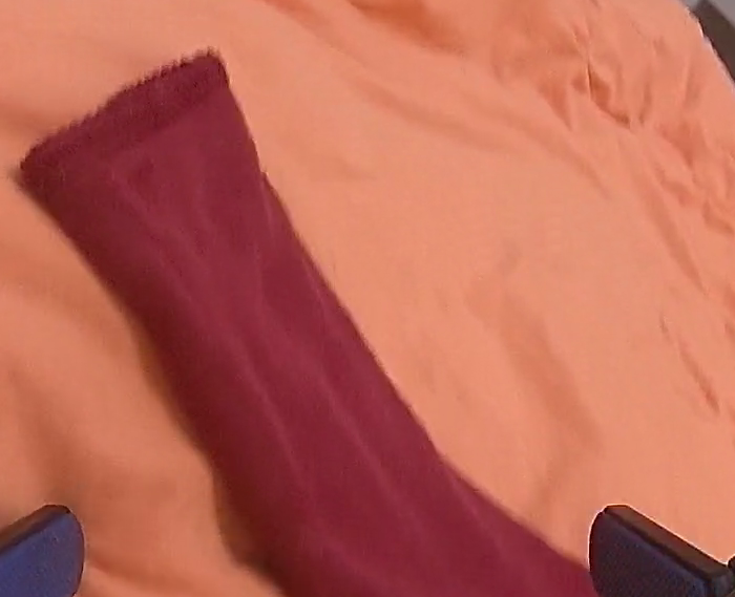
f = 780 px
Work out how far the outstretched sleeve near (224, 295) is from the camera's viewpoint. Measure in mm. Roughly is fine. 182
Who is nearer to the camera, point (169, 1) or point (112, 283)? point (112, 283)
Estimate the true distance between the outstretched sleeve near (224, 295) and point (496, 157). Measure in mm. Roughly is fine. 332
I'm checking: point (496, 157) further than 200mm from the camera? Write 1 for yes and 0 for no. 1
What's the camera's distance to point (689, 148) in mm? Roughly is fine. 922
